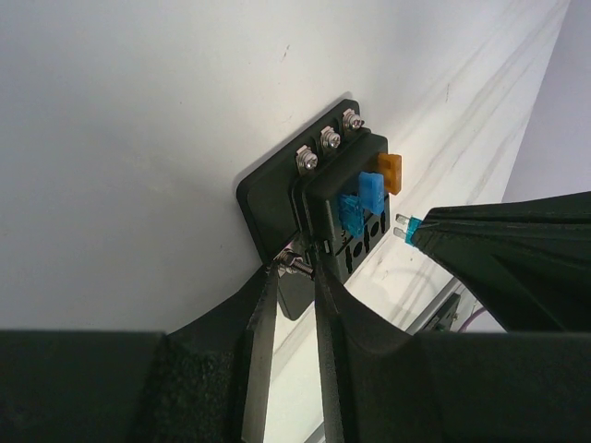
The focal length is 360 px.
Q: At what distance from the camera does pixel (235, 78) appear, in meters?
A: 0.111 m.
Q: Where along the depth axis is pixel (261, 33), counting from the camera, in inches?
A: 4.4 in.
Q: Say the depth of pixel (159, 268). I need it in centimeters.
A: 11.4 cm.
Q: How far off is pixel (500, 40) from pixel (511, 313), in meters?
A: 0.251 m.
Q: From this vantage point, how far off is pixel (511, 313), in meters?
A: 0.148 m.
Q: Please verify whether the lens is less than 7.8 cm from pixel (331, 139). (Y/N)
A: N.
